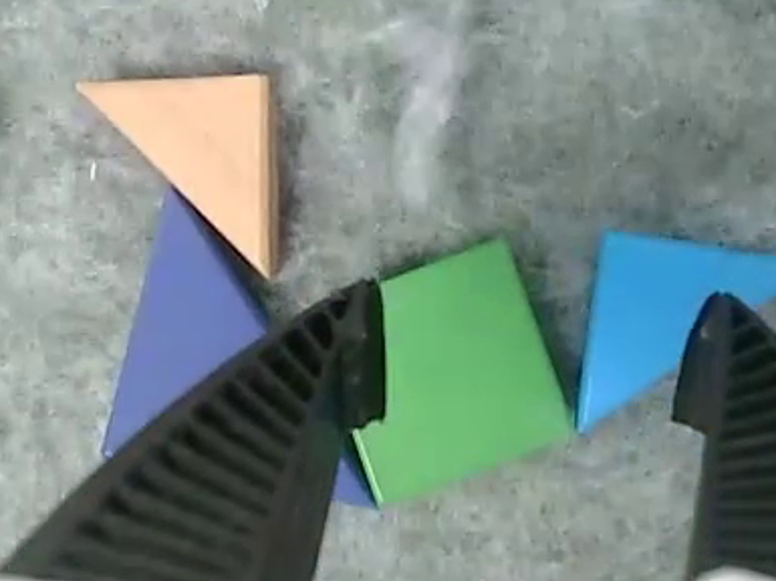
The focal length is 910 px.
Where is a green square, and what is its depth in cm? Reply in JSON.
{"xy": [472, 390], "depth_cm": 16.1}
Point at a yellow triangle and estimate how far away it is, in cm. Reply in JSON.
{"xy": [204, 128], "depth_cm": 16.5}
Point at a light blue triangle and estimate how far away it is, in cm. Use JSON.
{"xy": [652, 289], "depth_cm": 15.8}
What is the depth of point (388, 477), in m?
0.160
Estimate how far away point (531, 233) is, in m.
0.167
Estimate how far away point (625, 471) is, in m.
0.165
